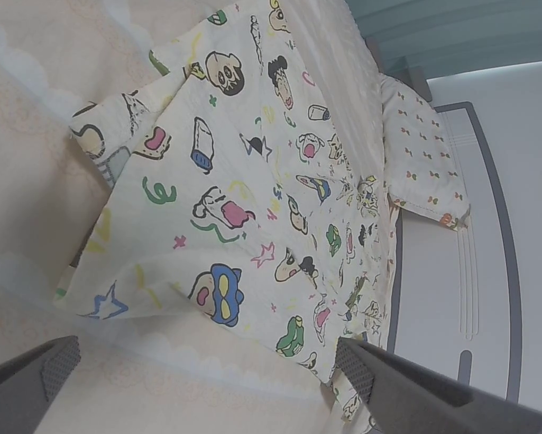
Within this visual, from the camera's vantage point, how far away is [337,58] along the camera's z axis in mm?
565

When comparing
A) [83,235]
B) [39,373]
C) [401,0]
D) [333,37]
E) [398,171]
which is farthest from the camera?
[401,0]

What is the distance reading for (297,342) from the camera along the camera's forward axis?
0.845ft

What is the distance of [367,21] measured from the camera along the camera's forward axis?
1.33m

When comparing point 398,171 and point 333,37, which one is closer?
point 333,37

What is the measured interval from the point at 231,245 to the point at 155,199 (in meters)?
0.06

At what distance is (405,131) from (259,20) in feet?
3.08

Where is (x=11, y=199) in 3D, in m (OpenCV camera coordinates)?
(-0.104, -0.007, 0.079)

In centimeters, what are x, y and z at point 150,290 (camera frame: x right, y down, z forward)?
(-5.7, 3.7, 12.2)

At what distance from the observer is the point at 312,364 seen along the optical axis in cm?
29.5

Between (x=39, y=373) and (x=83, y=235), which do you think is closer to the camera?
(x=39, y=373)

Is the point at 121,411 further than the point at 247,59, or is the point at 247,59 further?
the point at 247,59

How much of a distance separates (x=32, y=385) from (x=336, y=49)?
27.65 inches

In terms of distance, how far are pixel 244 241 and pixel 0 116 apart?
148 mm

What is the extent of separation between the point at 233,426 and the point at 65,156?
0.776 ft

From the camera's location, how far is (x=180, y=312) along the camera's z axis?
5.99 inches

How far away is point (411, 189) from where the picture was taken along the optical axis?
36.37 inches

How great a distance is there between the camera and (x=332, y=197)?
35.3 centimetres

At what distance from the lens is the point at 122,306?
109mm

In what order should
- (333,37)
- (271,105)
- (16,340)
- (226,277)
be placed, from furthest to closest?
1. (333,37)
2. (271,105)
3. (226,277)
4. (16,340)

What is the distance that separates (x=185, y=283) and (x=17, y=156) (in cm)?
10.3

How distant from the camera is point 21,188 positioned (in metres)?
0.08

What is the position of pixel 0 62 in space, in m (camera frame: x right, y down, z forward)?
(-0.114, -0.070, 0.071)
